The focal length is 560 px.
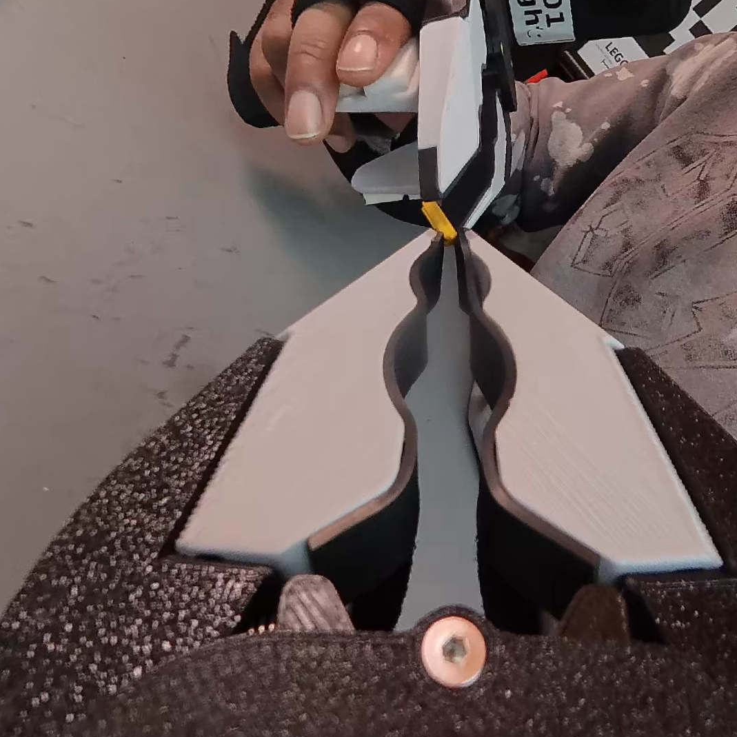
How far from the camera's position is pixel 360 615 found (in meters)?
0.196

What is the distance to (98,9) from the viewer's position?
0.880 ft

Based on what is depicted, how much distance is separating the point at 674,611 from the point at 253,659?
0.139ft

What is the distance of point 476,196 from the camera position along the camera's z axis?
16.5cm

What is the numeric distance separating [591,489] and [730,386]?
209 mm

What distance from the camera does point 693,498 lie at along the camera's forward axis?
0.068 meters

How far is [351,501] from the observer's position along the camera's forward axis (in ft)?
0.242

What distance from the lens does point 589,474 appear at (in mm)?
72

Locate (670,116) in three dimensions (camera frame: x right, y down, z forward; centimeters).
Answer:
(21.1, -17.6, 33.9)

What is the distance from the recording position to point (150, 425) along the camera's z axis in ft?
0.599

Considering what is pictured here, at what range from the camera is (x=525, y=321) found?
0.098m

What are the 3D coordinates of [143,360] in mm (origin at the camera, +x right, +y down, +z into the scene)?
(-69, -5, 191)

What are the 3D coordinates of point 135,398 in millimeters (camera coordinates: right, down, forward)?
(-68, 7, 184)

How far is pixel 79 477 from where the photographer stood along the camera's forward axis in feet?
0.534

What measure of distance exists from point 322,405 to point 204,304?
5.80 inches
